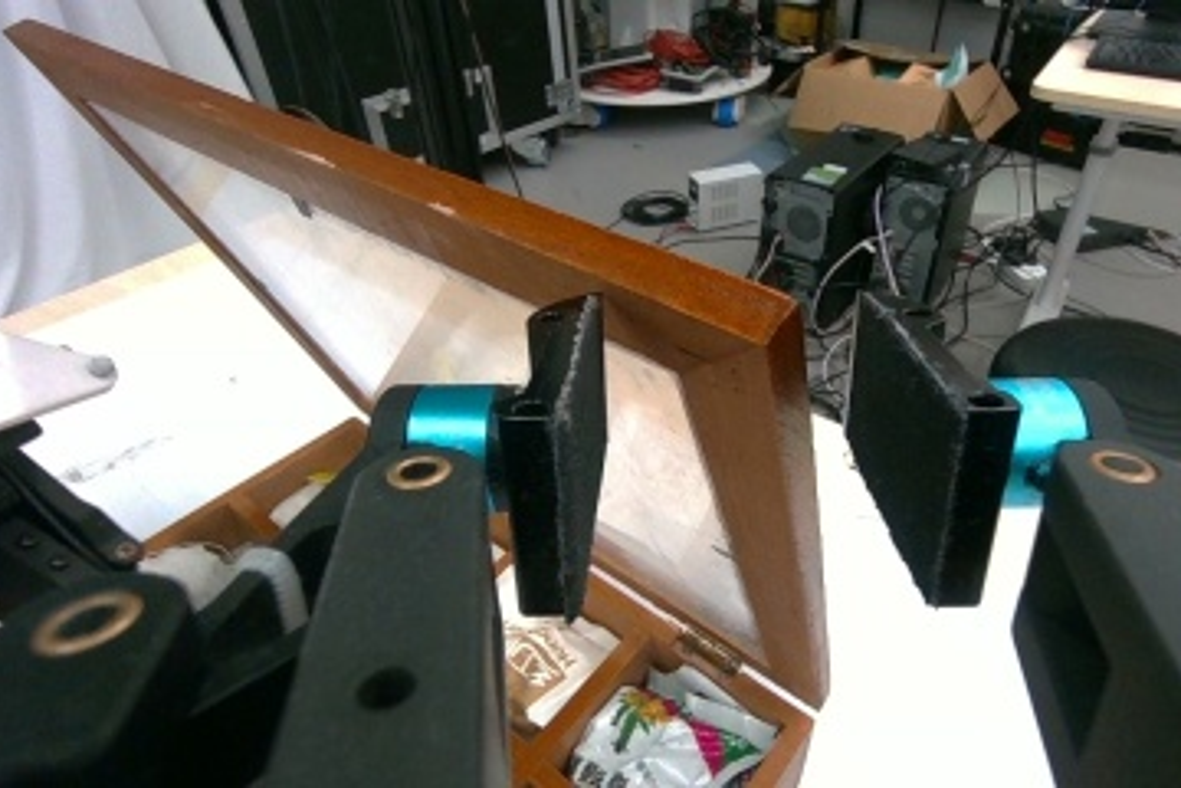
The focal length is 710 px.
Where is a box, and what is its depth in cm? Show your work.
Location: (854, 90)
Endpoints: (799, 96), (1005, 85)
Span in pixels = sqrt((1005 - 799)^2 + (96 - 85)^2) = 206 px
Real span: about 68.1 cm
Distance from the camera = focal length * real span / span in pixels = 710 * 68.1 / 206 = 234.7 cm
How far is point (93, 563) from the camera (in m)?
0.221
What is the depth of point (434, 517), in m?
0.068
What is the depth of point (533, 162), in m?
2.496
